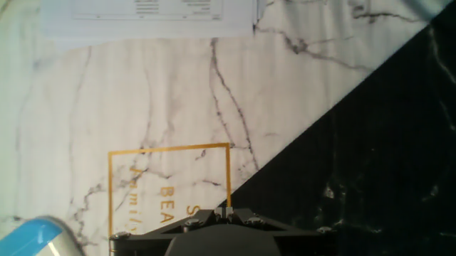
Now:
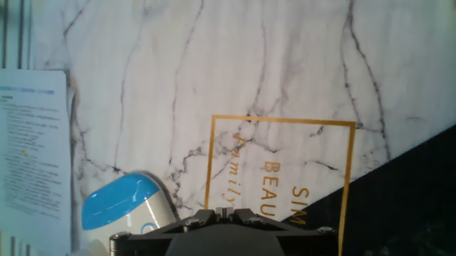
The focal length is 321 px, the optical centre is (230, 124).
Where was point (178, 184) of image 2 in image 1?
[82, 223]
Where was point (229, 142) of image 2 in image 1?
[126, 175]
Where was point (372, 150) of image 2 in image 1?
[244, 164]
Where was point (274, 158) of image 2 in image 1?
[168, 183]
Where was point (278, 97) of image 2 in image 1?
[166, 128]
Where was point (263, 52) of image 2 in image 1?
[148, 92]
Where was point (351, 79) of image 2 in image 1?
[221, 108]
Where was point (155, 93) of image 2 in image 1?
[51, 138]
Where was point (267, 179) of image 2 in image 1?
[164, 203]
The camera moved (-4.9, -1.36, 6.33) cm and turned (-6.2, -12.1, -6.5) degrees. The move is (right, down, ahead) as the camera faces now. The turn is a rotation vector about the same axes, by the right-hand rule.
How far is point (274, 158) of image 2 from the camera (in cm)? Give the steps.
In image 1: (168, 183)
Lens distortion: small
Without the rotation = (168, 183) rotated by (6.2, 12.1, 6.5) degrees = (233, 143)
Shift in x = 233 − 274 = -41 px
Pixels from centre = 233 − 230 = 3 px
Depth = (focal length × move right − pixels from centre × move ahead) / shift = (321 × (-4.9) − 3 × 6.33) / (-41) = (-1572.9 − 18.99) / (-41) = -1591.89 / (-41) = 38.8 cm
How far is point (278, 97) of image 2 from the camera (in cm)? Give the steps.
In image 1: (166, 128)
Lens distortion: small
Without the rotation = (166, 128) rotated by (6.2, 12.1, 6.5) degrees = (236, 90)
Shift in x = 236 − 278 = -42 px
Pixels from centre = 236 − 230 = 6 px
Depth = (focal length × move right − pixels from centre × move ahead) / shift = (321 × (-4.9) − 6 × 6.33) / (-42) = (-1572.9 − 37.98) / (-42) = -1610.88 / (-42) = 38.4 cm
